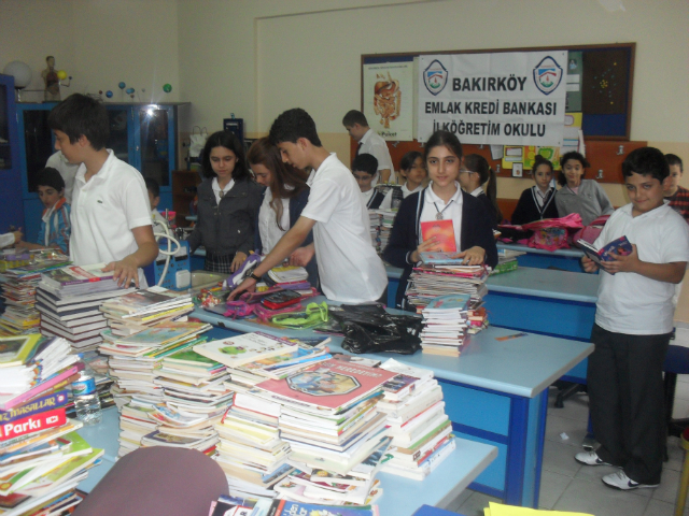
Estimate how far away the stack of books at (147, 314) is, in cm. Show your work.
Endpoints: (107, 321), (191, 295)
True span ≈ 28.3 cm
Apparent span = sqrt((191 - 107)^2 + (321 - 295)^2) = 88 px
Focal length ≈ 610 px
Depth = focal length * true span / apparent span = 610 * 28.3 / 88 = 196.2 cm
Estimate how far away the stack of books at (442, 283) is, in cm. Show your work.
Endpoints: (406, 287), (486, 287)
True span ≈ 34.9 cm
Apparent span = 486 - 406 = 80 px
Depth = focal length * true span / apparent span = 610 * 34.9 / 80 = 266.1 cm
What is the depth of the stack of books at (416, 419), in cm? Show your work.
Endpoints: (412, 366), (420, 480)
True span ≈ 28.8 cm
Apparent span = sqrt((420 - 412)^2 + (480 - 366)^2) = 114 px
Depth = focal length * true span / apparent span = 610 * 28.8 / 114 = 154.1 cm
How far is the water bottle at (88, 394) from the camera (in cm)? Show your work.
Endpoints: (82, 371), (91, 424)
True span ≈ 16.7 cm
Apparent span = sqrt((91 - 82)^2 + (424 - 371)^2) = 54 px
Depth = focal length * true span / apparent span = 610 * 16.7 / 54 = 188.6 cm
